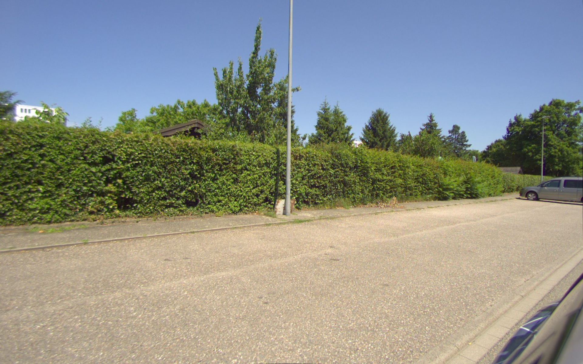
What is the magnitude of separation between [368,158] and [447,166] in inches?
305

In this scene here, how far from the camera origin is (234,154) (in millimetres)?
9097

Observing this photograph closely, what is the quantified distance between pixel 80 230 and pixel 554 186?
27496 millimetres

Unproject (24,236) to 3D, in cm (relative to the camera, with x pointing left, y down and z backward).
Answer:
(490, 105, -562)

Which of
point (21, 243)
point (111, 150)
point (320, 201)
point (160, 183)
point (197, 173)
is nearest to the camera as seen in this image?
point (21, 243)

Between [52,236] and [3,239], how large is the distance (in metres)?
0.71

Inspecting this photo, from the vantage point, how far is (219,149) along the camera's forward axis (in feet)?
29.3

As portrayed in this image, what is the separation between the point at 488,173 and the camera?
74.6 feet

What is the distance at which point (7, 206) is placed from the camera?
6.04 metres

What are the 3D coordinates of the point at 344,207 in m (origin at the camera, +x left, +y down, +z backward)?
(-2.24, 1.11, -11.80)

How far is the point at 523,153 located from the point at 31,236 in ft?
226

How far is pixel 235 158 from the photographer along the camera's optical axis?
9122 mm

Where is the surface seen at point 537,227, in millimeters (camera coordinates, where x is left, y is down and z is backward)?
(-7889, 1498, -9499)

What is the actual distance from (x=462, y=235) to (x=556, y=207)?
13527 millimetres

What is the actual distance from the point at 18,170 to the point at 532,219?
15.6 m

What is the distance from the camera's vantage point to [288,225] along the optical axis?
8063mm

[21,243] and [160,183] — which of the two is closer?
[21,243]

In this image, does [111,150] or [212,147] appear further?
[212,147]

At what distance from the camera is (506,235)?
7.88m

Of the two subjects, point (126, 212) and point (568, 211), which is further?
point (568, 211)

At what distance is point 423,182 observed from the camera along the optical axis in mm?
16859

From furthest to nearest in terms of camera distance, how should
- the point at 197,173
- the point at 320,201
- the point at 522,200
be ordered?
the point at 522,200
the point at 320,201
the point at 197,173

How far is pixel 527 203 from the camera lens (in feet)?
60.9
